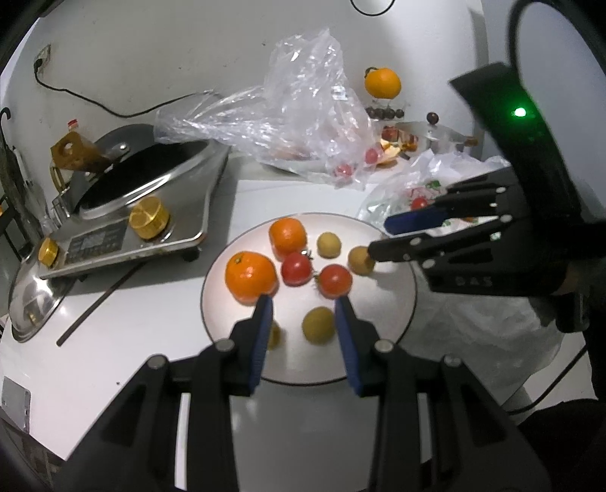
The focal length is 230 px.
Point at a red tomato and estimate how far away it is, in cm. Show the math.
Location: (297, 272)
Edges: (292, 253), (300, 285)
Size in pixels = sqrt((300 - 292)^2 + (285 - 253)^2) = 33 px
True size ≈ 2.9 cm
Distance = focal length * true size / size in pixels = 230 * 2.9 / 33 = 20.2 cm
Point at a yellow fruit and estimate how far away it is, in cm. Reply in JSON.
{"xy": [381, 82], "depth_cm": 44.4}
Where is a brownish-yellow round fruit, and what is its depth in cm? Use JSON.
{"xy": [318, 321], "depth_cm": 15.2}
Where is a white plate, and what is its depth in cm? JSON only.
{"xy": [383, 298], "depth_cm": 18.2}
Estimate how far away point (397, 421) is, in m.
0.04
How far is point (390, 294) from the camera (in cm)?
17.9
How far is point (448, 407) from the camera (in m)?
0.04
